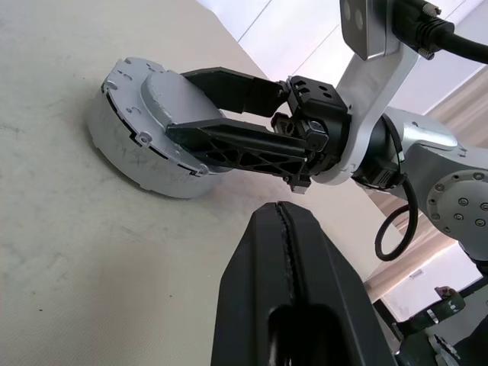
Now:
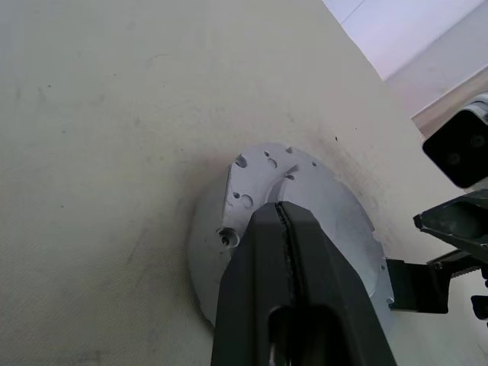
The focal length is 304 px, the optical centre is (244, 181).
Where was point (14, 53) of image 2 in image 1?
out of view
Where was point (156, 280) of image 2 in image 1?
[76, 141]
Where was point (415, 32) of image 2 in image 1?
hidden
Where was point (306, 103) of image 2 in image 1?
hidden
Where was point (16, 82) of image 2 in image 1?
out of view
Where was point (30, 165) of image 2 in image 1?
out of view
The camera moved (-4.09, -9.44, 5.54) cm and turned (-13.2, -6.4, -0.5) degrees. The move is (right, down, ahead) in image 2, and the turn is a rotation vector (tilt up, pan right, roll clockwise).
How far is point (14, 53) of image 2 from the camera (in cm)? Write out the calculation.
In image 1: out of view, so can't triangulate
Depth by eye ≈ 11.5 cm
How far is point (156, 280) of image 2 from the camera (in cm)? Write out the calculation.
In image 1: (76, 141)
Lens distortion: small
Corrected for the turn = (76, 141) rotated by (13.2, 6.4, 0.5) degrees = (110, 69)
Shift in y = 69 − 280 = -211 px
Pixels from centre = 69 − 181 = -112 px
Depth = (focal length × move down − pixels from centre × move ahead) / shift = (304 × (-9.44) − (-112) × 5.54) / (-211) = (-2869.76 − (-620.48)) / (-211) = -2249.28 / (-211) = 10.7 cm
